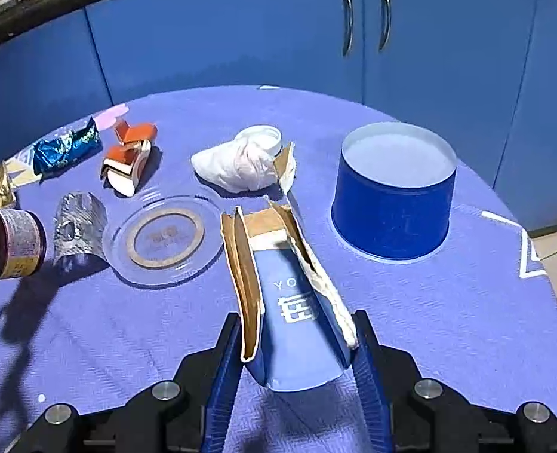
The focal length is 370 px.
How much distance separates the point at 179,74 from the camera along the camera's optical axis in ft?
1.497

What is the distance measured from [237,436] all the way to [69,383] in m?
0.101

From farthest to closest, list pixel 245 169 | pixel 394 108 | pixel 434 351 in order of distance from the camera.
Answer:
pixel 394 108 → pixel 245 169 → pixel 434 351

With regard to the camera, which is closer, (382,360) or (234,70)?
(382,360)

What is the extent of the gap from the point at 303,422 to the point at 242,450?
3.1cm

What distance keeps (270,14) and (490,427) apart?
48.8cm

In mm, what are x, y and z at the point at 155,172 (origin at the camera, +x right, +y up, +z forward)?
(-106, 46, 302)

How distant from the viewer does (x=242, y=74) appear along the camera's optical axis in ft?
1.560

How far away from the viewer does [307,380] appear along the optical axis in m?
0.106

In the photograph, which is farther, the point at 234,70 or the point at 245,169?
the point at 234,70

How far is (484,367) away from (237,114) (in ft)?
1.032

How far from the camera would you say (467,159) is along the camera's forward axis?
689mm

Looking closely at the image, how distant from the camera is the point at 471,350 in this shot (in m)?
0.163

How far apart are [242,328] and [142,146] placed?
23.0cm

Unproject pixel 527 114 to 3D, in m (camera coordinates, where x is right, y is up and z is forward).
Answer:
(0.535, 0.244, 0.633)

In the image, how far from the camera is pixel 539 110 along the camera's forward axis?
2.060 ft

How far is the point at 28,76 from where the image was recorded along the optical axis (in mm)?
391

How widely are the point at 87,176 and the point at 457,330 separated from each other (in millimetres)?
325

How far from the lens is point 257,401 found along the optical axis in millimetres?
159

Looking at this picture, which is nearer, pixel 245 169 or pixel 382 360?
pixel 382 360

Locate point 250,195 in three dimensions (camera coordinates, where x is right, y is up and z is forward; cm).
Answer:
(-2.1, 2.3, 26.7)

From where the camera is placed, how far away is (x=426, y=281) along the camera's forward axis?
0.648 ft

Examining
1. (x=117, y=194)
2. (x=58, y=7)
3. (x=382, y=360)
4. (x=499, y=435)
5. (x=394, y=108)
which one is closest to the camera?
(x=499, y=435)
